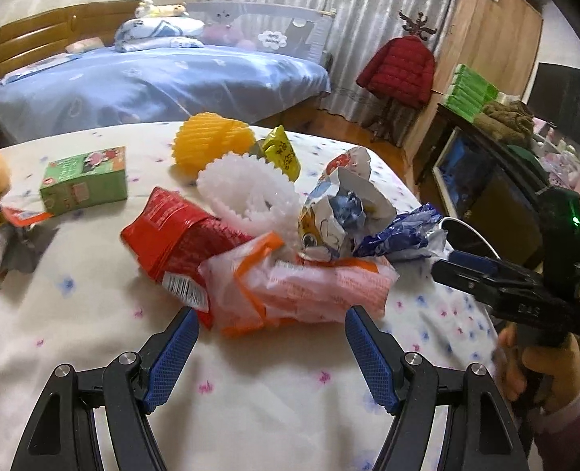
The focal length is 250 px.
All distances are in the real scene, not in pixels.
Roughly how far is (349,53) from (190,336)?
8.887ft

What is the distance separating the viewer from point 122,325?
0.378ft

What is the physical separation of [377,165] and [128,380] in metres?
0.405

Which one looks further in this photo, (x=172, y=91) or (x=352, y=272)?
(x=172, y=91)

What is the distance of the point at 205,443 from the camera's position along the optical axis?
8.7 cm

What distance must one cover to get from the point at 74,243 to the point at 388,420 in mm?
257

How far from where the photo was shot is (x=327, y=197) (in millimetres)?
134

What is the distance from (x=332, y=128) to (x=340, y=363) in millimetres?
2191

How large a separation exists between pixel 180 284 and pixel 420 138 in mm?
1983

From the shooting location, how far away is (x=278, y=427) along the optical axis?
0.103 meters

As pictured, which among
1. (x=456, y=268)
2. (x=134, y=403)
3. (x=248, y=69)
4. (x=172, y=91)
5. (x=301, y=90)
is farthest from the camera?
(x=301, y=90)

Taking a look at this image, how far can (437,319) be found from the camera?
18.7cm

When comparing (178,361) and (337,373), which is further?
(337,373)

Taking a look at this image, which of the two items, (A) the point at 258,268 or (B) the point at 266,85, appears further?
(B) the point at 266,85

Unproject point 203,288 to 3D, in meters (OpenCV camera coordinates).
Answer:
(-0.048, 0.029, 0.130)

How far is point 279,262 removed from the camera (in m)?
0.126

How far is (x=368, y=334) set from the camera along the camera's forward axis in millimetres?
90

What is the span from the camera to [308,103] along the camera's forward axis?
1459 mm

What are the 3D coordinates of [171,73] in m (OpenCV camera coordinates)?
(-0.263, -0.380, 0.437)

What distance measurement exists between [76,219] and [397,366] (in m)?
0.239

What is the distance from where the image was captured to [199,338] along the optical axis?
12.8cm

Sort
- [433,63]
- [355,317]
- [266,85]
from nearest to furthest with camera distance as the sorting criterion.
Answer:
[355,317] → [266,85] → [433,63]

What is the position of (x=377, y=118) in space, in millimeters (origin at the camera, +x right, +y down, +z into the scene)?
(917, -1210, 2260)
